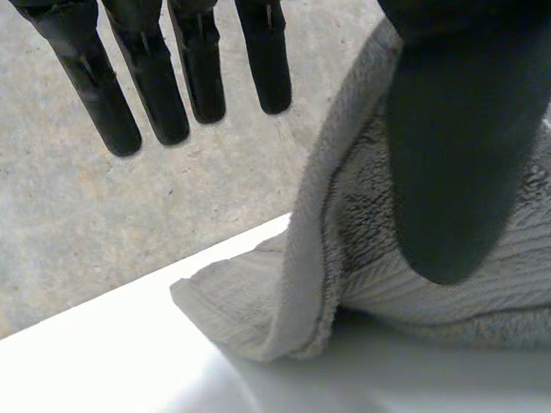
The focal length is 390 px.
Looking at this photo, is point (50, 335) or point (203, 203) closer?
point (50, 335)

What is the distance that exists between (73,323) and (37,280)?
115mm

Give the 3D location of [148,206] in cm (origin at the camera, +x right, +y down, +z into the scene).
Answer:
(-18.8, -0.1, 57.0)

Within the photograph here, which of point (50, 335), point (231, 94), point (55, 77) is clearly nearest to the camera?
point (50, 335)

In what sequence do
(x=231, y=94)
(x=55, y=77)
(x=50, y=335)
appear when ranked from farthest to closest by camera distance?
(x=231, y=94) > (x=55, y=77) > (x=50, y=335)

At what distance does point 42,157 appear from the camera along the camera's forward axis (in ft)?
1.70

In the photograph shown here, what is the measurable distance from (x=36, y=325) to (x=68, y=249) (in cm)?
10.7

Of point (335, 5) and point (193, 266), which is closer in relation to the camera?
point (193, 266)

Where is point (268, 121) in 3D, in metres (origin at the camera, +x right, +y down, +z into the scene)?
(-0.012, -0.139, 0.637)

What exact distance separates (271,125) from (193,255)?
24.4 cm

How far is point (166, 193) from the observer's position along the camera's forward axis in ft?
1.90

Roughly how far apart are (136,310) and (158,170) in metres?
0.23

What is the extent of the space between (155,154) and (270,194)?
192 millimetres

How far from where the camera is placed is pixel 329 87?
26.69 inches

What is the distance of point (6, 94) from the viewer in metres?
0.50

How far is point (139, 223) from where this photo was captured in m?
0.57

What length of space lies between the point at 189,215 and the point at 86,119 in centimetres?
19.9

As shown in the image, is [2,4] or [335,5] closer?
[2,4]

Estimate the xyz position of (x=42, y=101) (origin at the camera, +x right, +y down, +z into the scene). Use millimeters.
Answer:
(-318, -143, 515)

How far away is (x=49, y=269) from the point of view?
523 millimetres

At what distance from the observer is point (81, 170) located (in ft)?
1.76

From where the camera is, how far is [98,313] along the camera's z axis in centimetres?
45.7

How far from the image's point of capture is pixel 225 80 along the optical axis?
609 millimetres
